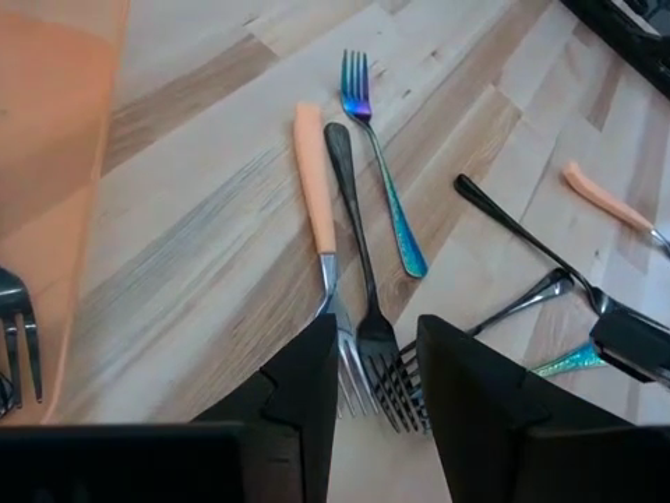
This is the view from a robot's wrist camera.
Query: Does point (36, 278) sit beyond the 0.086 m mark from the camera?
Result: Yes
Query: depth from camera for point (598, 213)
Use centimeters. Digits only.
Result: 42.0
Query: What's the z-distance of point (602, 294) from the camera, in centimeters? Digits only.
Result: 36.4
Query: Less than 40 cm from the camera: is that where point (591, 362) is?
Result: Yes
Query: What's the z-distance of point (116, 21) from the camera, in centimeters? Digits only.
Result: 28.6
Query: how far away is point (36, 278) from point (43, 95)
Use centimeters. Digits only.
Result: 10.7
